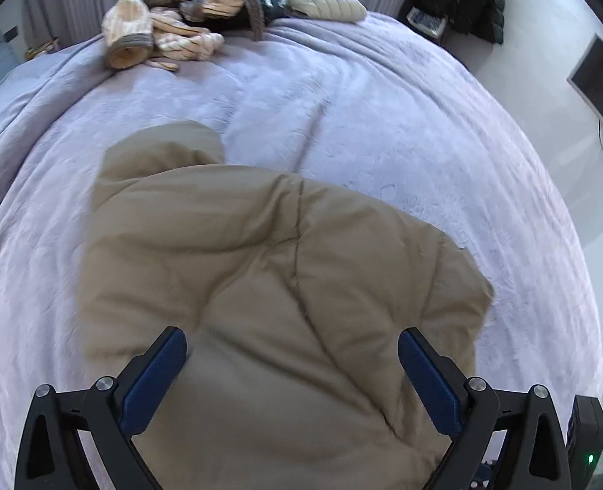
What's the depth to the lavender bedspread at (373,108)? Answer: 39.3cm
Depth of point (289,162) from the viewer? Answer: 31.7cm
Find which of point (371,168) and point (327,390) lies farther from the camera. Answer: Point (371,168)
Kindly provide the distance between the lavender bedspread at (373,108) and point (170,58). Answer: 43.8cm
